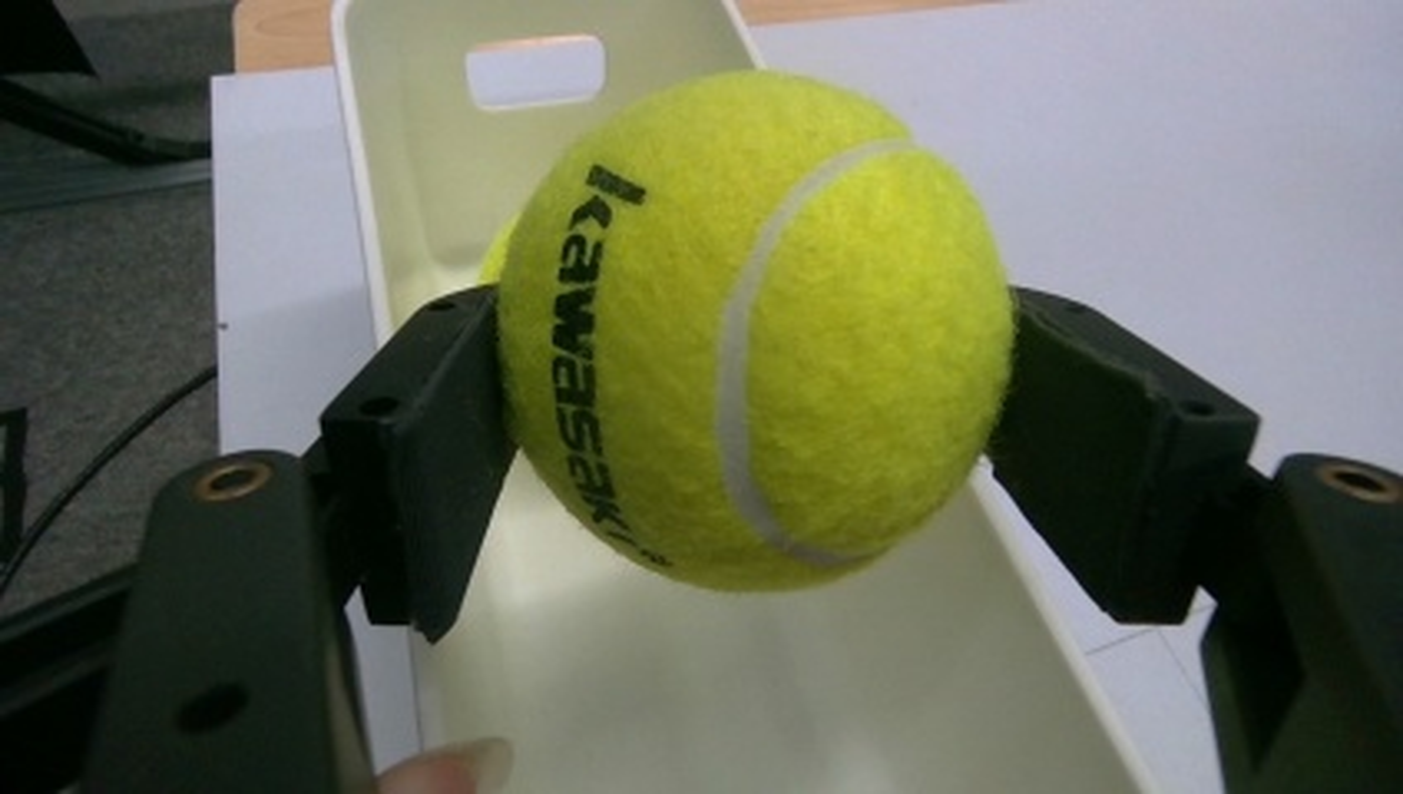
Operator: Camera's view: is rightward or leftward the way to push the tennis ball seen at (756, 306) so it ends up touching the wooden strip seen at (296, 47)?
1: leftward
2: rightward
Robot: 1
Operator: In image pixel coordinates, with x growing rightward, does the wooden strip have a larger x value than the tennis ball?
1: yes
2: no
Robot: 2
